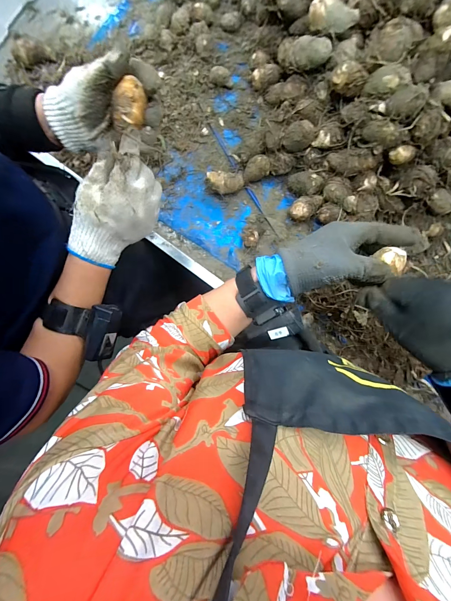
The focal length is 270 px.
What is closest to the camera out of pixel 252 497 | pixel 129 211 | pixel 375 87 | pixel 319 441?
pixel 252 497

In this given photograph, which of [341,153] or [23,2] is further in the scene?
[23,2]

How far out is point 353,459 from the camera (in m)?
0.196

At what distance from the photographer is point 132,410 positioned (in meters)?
0.202

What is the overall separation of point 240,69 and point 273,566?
727 millimetres

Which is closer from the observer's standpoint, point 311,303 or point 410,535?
point 410,535

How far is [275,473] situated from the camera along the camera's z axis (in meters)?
0.168

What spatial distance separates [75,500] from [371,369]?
48.2 cm

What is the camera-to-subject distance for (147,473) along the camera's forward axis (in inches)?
5.94

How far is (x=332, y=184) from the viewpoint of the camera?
0.480m

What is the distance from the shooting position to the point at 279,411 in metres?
0.201

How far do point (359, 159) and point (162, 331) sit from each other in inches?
16.63

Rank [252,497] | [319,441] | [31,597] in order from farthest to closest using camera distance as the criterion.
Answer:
[319,441] → [252,497] → [31,597]

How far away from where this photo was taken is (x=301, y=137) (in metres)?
0.453

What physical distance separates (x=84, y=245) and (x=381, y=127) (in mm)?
460

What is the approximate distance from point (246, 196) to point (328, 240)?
0.269m

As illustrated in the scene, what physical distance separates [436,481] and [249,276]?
237 mm

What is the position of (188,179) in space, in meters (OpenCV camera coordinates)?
(-0.073, -0.238, 0.541)

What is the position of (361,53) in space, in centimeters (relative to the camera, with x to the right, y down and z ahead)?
(22.1, -40.2, 44.6)

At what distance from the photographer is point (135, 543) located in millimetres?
121

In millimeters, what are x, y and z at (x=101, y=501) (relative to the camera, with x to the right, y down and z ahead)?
(-61, 99, 134)

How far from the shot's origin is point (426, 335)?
0.265 meters

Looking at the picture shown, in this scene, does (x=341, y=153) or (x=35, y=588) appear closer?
(x=35, y=588)
